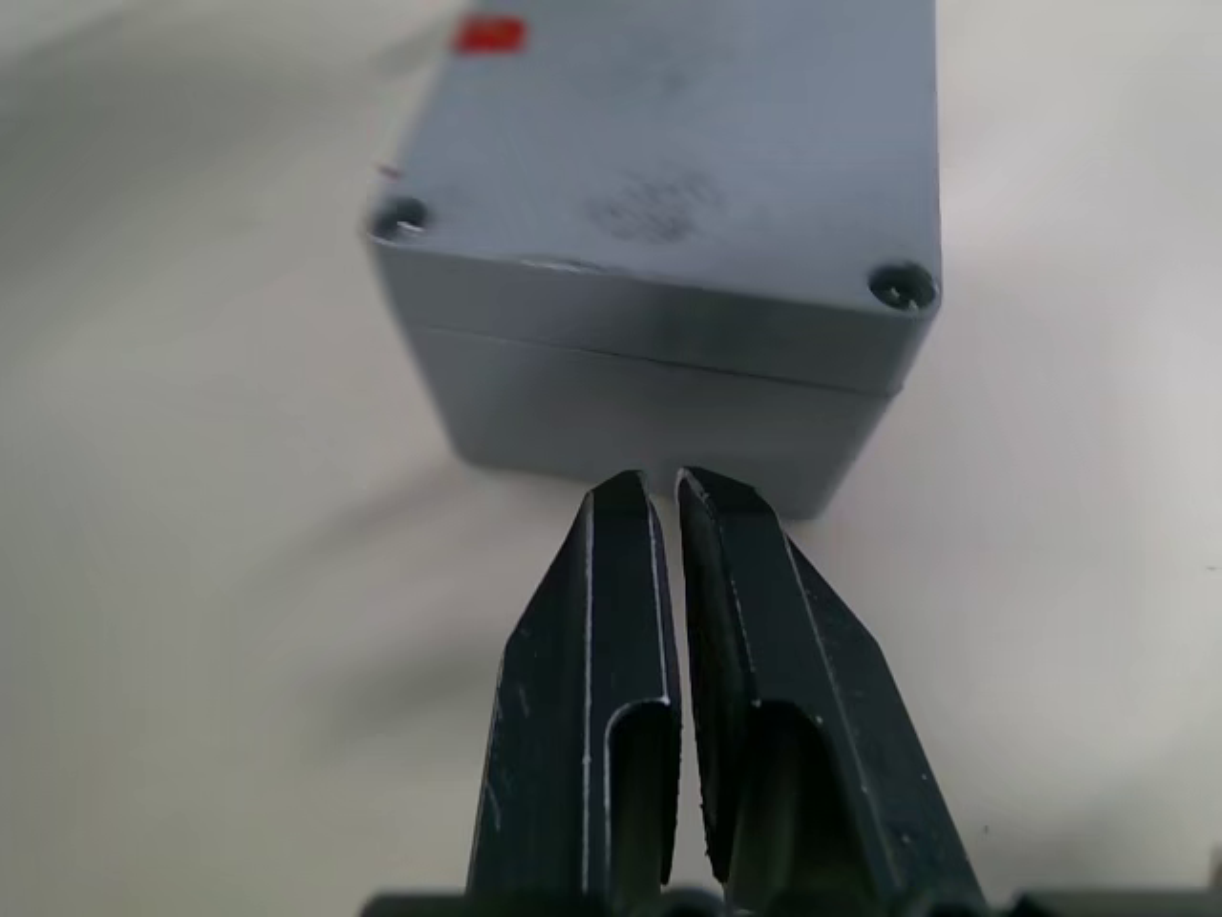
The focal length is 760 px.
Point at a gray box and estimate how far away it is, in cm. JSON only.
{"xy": [655, 218], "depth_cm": 9.6}
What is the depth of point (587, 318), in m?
0.099
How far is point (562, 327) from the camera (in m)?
0.102
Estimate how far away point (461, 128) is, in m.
0.105
